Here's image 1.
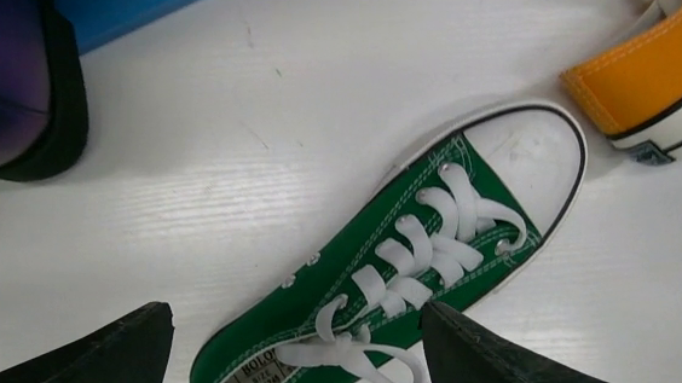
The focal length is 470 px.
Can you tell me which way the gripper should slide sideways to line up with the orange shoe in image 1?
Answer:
right
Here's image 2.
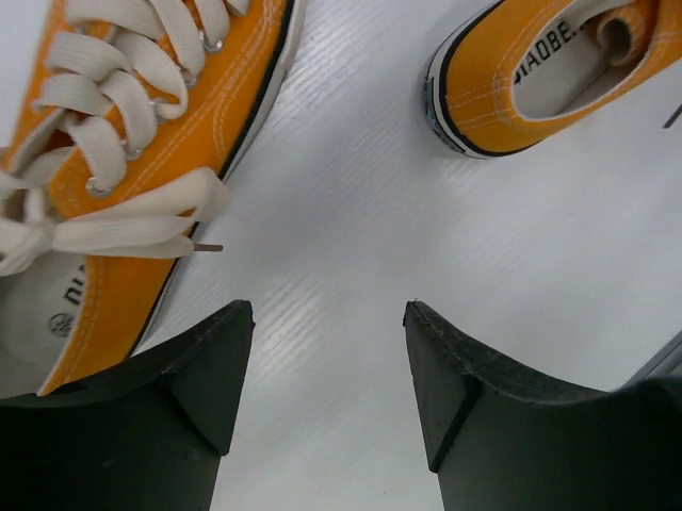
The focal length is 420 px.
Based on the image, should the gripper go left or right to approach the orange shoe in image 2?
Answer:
left
